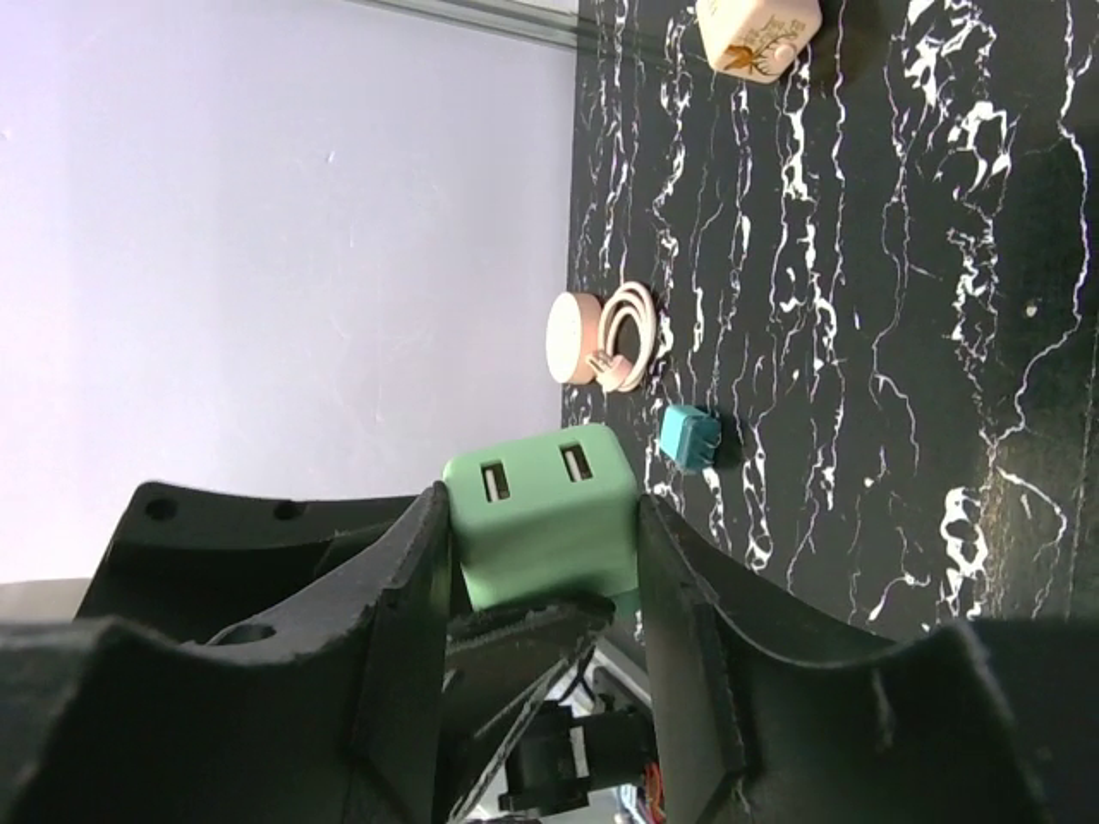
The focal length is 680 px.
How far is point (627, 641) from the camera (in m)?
0.667
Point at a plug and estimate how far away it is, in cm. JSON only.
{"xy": [612, 369], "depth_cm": 64.2}
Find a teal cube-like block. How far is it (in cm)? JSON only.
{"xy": [543, 519], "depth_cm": 13.6}
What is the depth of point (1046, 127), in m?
0.297
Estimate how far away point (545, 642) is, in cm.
14.8
